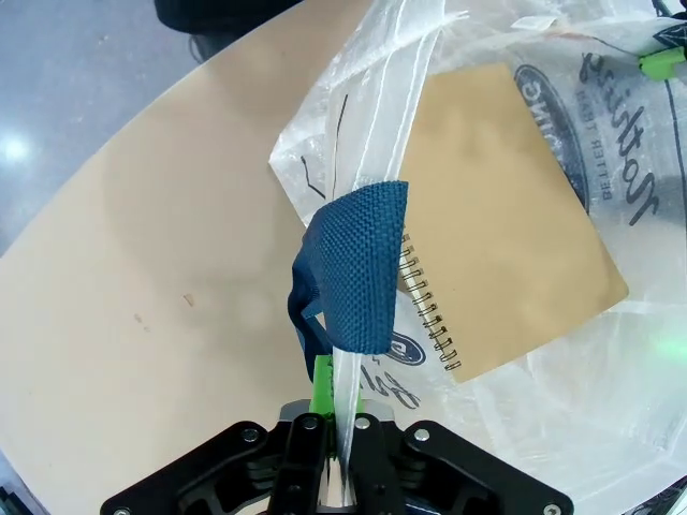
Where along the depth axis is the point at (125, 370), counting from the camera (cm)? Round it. Approximately 34 cm.
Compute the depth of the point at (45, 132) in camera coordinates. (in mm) Approximately 1131 mm.
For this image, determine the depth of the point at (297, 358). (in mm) Approximately 354 mm.
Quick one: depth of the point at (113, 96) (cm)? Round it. Approximately 116 cm.
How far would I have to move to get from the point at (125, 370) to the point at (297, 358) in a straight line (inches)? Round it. Approximately 7 in.
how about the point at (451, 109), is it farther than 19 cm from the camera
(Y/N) Y.
